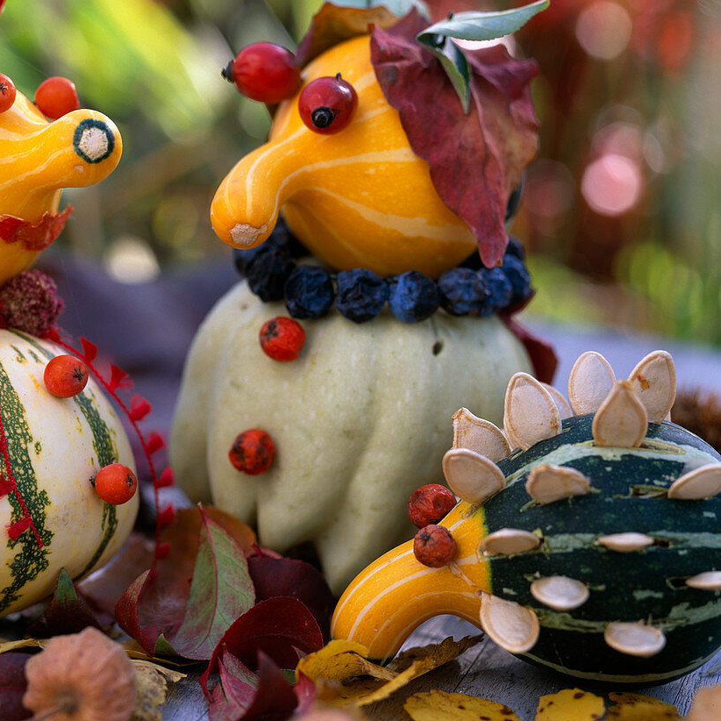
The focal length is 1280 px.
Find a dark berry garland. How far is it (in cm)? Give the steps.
Position in the image: (380, 290)
Endpoints: (244, 276), (530, 294)
Apparent span = √((530 - 244)² + (294 - 276)²) = 287 px
Real span ≈ 9.3 cm
Depth = focal length × real span / apparent span = 1280 × 9.3 / 287 = 41.5 cm
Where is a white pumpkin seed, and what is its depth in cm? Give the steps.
Position in the image: (529, 412)
Endpoints: (524, 373), (533, 443)
Apparent span = √((533 - 524)² + (443 - 373)²) = 71 px
Real span ≈ 2.0 cm
Depth = focal length × real span / apparent span = 1280 × 2.0 / 71 = 36.1 cm
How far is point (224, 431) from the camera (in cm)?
42.6
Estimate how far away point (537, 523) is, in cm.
33.3
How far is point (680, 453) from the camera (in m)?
0.339
